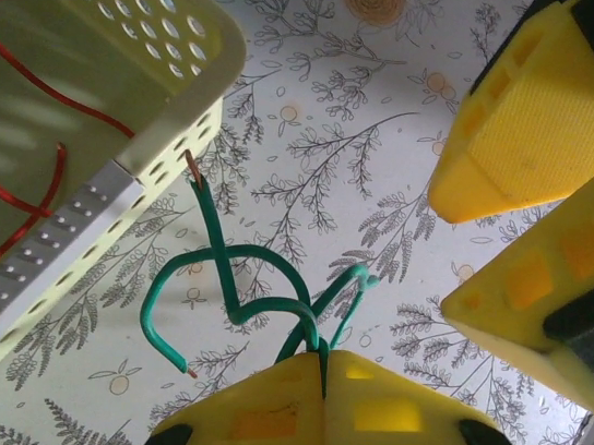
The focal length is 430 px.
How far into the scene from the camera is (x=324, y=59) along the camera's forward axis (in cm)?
24.5

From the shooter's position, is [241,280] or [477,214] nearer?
[477,214]

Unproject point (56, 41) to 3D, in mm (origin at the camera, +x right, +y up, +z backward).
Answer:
(-123, 92, -221)

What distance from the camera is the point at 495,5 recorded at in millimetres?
270

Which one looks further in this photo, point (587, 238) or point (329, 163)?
point (329, 163)

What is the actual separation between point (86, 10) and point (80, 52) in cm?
2.1

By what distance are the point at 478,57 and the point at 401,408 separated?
25.3 cm

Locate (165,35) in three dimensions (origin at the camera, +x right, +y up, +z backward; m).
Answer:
(-0.056, 0.080, -0.183)

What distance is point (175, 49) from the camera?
19.0cm

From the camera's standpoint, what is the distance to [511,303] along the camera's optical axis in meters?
0.08

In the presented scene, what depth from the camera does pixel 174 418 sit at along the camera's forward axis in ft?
0.22

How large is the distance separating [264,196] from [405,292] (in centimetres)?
9.1

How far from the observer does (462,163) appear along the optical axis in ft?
0.40

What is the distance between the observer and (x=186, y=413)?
0.07 meters

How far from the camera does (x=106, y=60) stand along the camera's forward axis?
223 mm

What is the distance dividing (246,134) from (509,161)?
14.5cm

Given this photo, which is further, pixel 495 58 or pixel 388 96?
pixel 388 96
